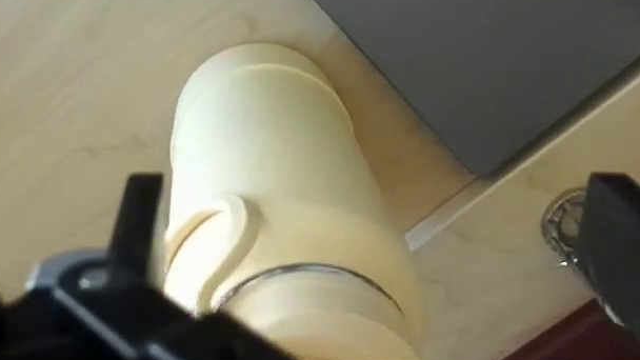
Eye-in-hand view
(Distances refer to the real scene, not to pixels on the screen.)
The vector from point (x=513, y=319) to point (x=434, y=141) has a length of one hundred twenty-eight millimetres.
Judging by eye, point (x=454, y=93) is four hundred thirty-five millimetres from the camera.
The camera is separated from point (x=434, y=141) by four hundred fifty-eight millimetres.
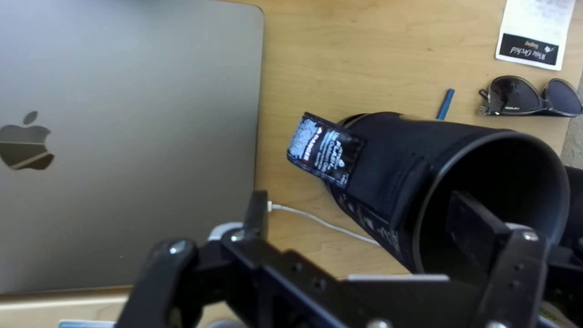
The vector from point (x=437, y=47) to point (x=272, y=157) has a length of two hundred six millimetres.
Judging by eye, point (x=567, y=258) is one hundred twelve millimetres from the camera.
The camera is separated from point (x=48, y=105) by two hundred fifty-six millimetres.
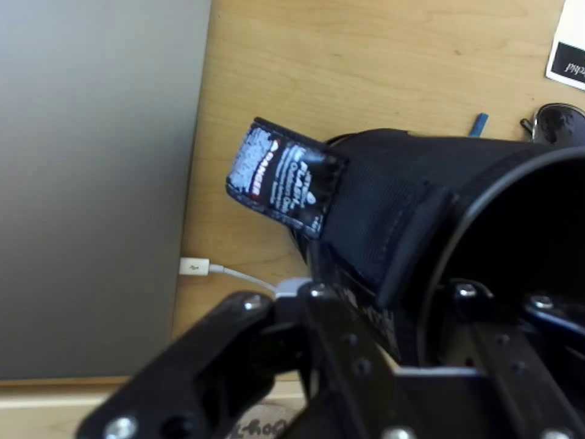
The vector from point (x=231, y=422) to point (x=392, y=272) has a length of sixty-four millimetres.
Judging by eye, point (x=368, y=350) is ninety-four millimetres from the camera.
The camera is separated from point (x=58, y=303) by two hundred forty-nine millimetres.
